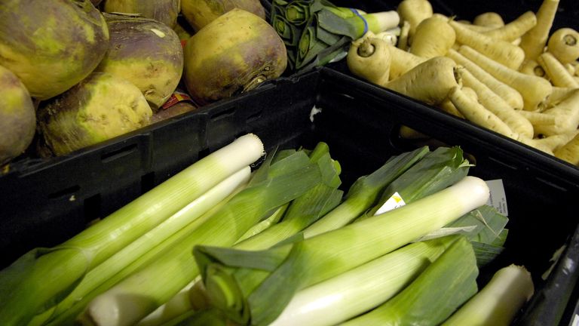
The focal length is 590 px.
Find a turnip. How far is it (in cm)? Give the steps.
Pixel: (92, 113)
Endpoints: (41, 130), (143, 96)
Size in pixels = √((143 - 41)² + (130 - 96)²) = 108 px
Real size ≈ 10.5 cm
Depth = focal length · real size / size in pixels = 590 · 10.5 / 108 = 57.4 cm
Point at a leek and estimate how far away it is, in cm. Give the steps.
Pixel: (323, 253)
Endpoints: (209, 296), (488, 192)
Size in pixels = √((488 - 209)² + (296 - 192)²) = 298 px
Real size ≈ 24.7 cm
Depth = focal length · real size / size in pixels = 590 · 24.7 / 298 = 48.9 cm
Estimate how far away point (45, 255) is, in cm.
49.7
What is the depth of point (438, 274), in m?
0.538
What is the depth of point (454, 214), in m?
0.611
